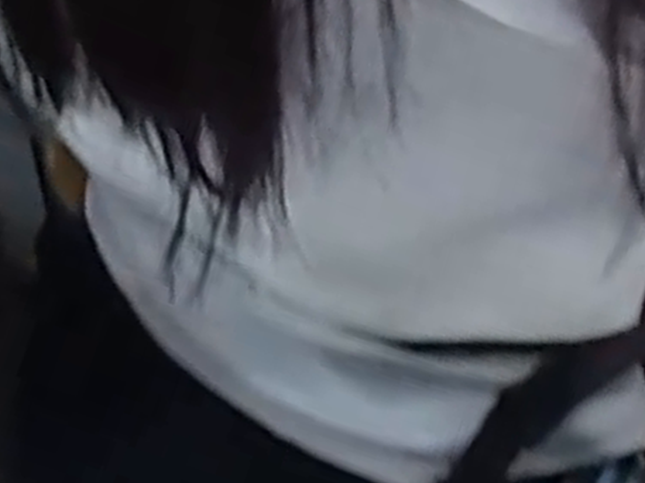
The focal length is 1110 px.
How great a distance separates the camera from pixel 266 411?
1.304 ft

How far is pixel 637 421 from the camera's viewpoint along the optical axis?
0.372 meters

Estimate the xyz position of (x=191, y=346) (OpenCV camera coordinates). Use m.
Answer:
(-0.046, 0.038, 0.403)

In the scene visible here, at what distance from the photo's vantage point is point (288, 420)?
0.395 m

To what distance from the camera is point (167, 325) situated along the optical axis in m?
0.401

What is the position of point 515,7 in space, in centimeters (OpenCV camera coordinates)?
(3.1, -3.7, 18.0)

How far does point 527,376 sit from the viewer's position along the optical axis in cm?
34.4

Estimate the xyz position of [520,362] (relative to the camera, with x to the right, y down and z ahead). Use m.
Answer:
(0.061, 0.038, 0.341)

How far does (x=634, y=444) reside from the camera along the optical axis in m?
0.382

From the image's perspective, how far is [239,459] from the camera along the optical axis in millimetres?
434

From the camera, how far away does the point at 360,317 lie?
0.317 meters

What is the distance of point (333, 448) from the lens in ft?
1.284
